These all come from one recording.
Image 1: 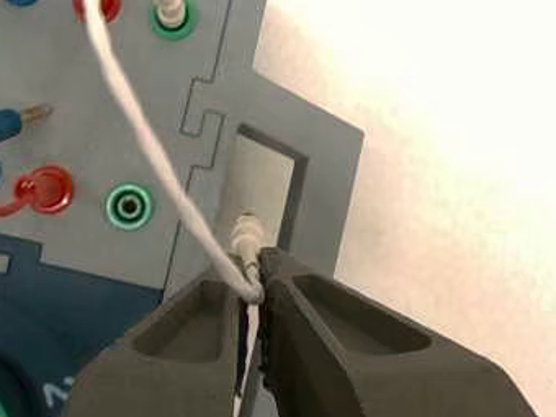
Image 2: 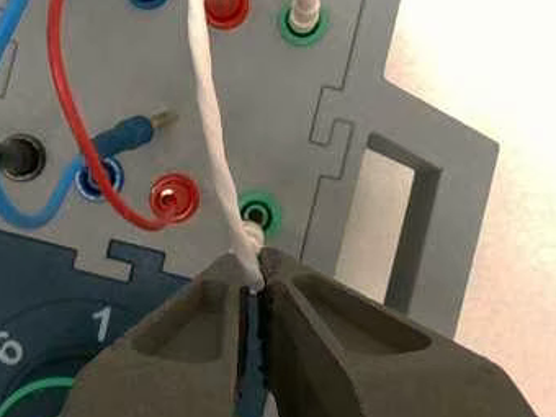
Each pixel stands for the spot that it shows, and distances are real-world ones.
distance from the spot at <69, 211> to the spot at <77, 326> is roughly 1.3 in
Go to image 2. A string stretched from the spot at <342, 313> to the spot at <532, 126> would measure 8.2 in.
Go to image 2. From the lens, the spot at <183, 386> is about 3.2 in away.
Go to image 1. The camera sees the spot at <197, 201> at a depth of 7.9 in.
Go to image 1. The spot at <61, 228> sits 7.8 in from the camera.
